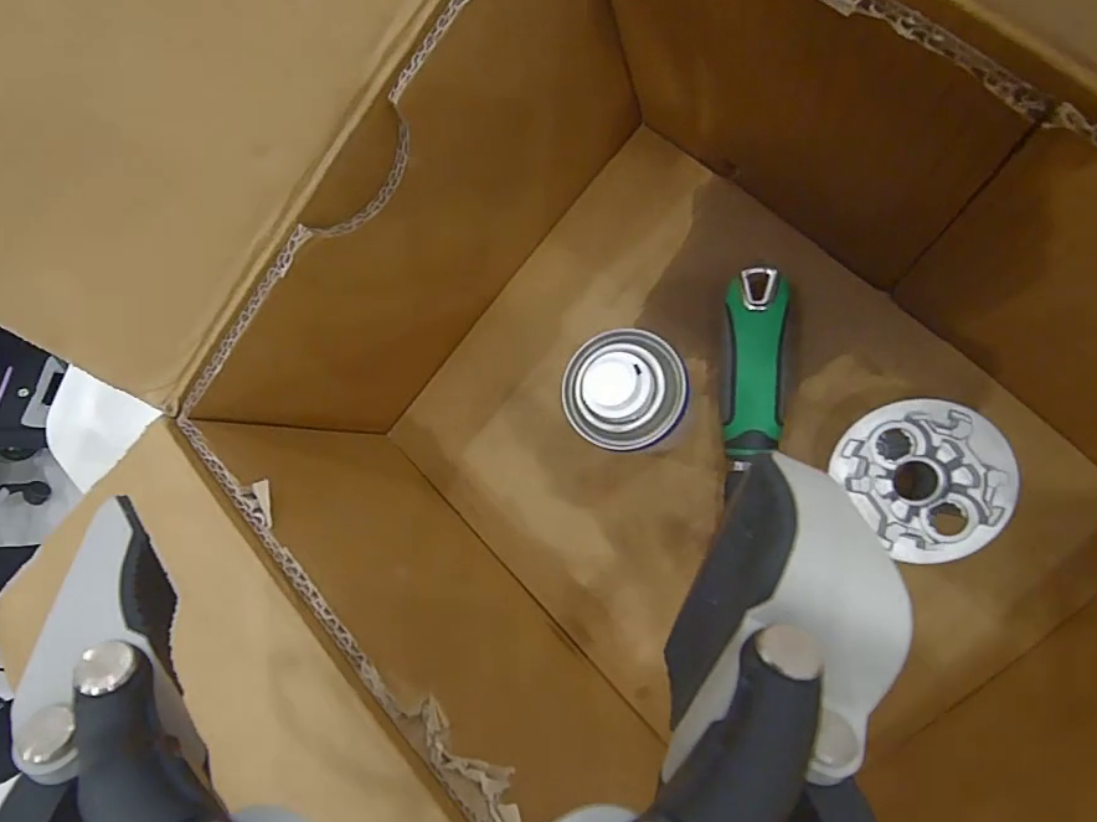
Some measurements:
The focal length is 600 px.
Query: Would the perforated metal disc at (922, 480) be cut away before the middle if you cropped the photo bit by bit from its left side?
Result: No
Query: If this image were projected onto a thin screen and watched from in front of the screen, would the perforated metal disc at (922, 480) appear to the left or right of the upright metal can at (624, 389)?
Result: Right
